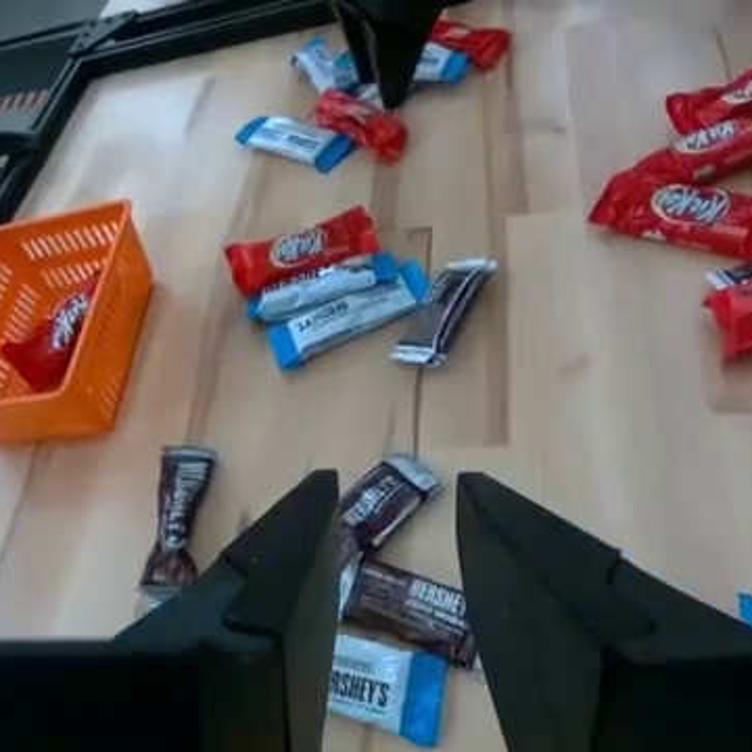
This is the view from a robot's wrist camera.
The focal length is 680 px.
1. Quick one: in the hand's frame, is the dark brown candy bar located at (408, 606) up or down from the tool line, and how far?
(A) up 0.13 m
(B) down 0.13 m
(B)
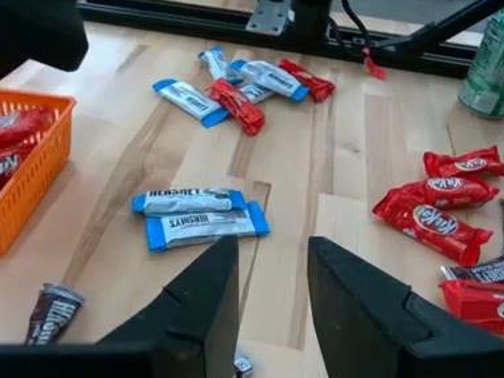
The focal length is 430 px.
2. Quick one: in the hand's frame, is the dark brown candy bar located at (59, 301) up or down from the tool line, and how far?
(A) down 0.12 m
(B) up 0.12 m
(A)
